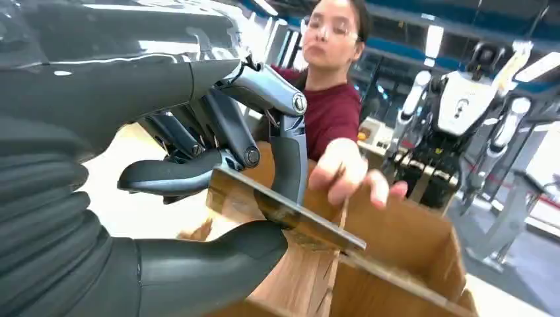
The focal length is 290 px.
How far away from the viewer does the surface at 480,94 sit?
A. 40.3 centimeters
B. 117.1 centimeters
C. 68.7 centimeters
C.
